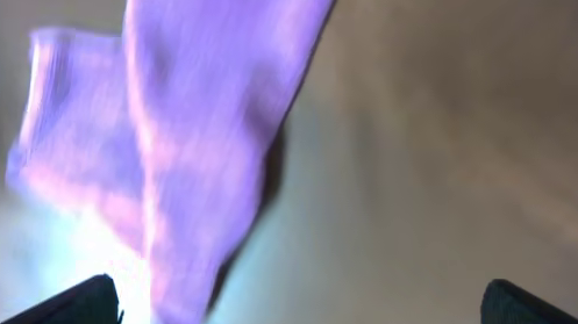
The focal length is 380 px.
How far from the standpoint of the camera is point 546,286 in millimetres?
239

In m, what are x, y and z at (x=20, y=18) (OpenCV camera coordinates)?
(-0.178, -0.096, 0.253)

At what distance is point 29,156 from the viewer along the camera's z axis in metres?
0.267

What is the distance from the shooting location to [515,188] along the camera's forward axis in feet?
0.761

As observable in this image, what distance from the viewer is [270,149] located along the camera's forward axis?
24.7cm

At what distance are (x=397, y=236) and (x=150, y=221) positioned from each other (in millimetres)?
169

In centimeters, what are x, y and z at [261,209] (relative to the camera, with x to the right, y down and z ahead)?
(-1.9, 3.2, 25.4)

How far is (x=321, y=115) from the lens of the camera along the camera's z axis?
239 mm

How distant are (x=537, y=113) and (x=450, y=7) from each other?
0.271 ft

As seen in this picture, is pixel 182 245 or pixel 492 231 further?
pixel 182 245

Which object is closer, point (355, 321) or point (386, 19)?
point (386, 19)

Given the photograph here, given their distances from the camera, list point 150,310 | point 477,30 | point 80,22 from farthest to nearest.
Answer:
point 150,310 > point 80,22 > point 477,30

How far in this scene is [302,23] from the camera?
0.227 metres

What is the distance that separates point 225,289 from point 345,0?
20.8 centimetres

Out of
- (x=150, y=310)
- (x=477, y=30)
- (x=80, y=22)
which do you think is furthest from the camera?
(x=150, y=310)

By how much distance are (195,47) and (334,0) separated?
0.090 m

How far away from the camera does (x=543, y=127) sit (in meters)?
0.224

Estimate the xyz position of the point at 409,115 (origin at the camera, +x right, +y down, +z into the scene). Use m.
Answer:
(0.075, -0.029, 0.233)

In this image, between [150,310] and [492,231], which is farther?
[150,310]

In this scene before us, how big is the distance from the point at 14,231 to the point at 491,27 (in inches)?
13.90

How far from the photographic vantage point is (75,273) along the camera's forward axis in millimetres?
279

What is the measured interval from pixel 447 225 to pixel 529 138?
0.238 feet

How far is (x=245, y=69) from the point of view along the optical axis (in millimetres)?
237
